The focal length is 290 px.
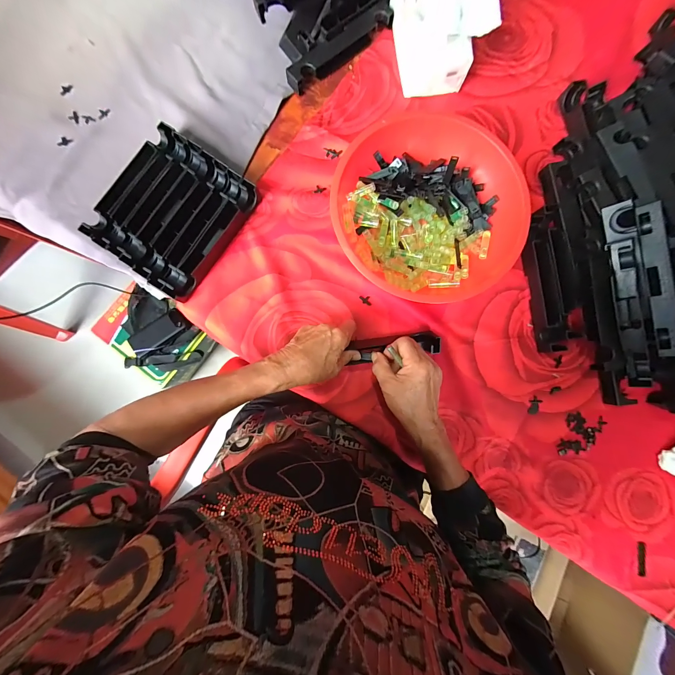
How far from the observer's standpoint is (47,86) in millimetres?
449

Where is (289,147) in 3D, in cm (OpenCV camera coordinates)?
(-7.4, -29.4, 44.5)

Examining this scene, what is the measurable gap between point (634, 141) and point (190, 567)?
27.05 inches

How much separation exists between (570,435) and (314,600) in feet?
1.478

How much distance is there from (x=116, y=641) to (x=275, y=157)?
525 millimetres

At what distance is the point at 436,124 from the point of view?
394 mm

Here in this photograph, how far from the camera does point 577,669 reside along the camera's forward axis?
33.26 inches

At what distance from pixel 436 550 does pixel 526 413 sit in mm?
280

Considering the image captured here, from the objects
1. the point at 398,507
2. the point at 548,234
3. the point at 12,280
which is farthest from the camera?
the point at 12,280

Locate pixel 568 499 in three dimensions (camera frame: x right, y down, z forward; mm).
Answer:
(341, 240, 426)

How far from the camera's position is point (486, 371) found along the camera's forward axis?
422 millimetres

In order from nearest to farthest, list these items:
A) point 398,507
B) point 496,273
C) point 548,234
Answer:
point 398,507
point 496,273
point 548,234

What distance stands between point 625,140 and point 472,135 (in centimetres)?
22.9

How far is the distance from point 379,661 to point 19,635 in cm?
17.3

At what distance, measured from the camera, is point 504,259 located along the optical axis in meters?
0.378

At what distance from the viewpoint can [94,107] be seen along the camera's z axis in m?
0.451

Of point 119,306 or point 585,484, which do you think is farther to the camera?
point 119,306

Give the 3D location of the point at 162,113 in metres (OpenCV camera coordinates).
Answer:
(-0.272, -0.348, 0.449)

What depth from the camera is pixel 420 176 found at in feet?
1.343

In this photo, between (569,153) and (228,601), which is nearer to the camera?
(228,601)

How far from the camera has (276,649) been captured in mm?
142

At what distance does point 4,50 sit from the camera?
1.515 feet

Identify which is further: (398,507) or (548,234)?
(548,234)
